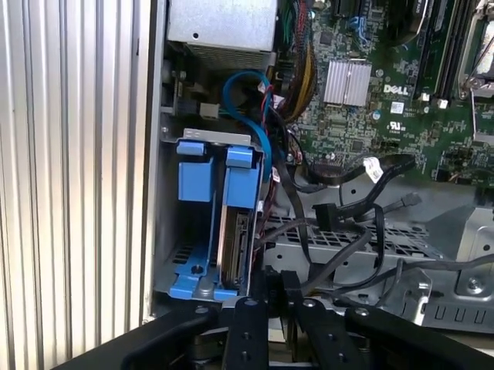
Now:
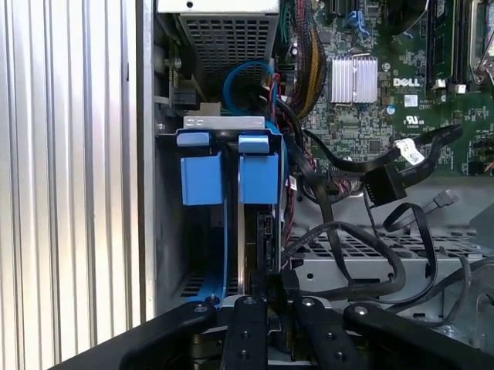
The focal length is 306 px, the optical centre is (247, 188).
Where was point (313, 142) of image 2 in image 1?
[302, 137]
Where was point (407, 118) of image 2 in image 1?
[391, 123]
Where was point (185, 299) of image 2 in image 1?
[176, 266]
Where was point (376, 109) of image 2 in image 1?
[363, 112]
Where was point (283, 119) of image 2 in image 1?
[274, 121]
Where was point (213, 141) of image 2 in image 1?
[207, 150]
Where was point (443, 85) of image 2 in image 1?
[427, 99]
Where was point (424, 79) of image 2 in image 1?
[412, 88]
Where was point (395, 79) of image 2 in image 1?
[386, 86]
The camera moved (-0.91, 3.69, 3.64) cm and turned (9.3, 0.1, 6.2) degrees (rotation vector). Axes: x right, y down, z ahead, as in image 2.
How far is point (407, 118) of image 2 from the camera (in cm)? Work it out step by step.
Same point in image 1: (391, 123)
Lens distortion: small
Without the rotation = (391, 123) rotated by (-9.3, -0.1, -6.2) degrees = (382, 159)
Disparity in y = 159 − 118 = 41 px
Pixels from centre = 159 − 188 = -29 px
Depth = (focal length × move down − pixels from centre × move ahead) ÷ disparity = (306 × 3.69 − (-29) × 3.64) ÷ 41 = (1129.14 − (-105.56)) ÷ 41 = 1234.7 ÷ 41 = 30.1 cm
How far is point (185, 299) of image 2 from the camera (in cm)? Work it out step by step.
Same point in image 1: (176, 266)
Lens distortion: small
Without the rotation = (176, 266) rotated by (-9.3, -0.1, -6.2) degrees = (183, 330)
Disparity in y = 330 − 299 = 31 px
Pixels from centre = 330 − 188 = 142 px
Depth = (focal length × move down − pixels from centre × move ahead) ÷ disparity = (306 × 3.69 − 142 × 3.64) ÷ 31 = (1129.14 − 516.88) ÷ 31 = 612.26 ÷ 31 = 19.8 cm
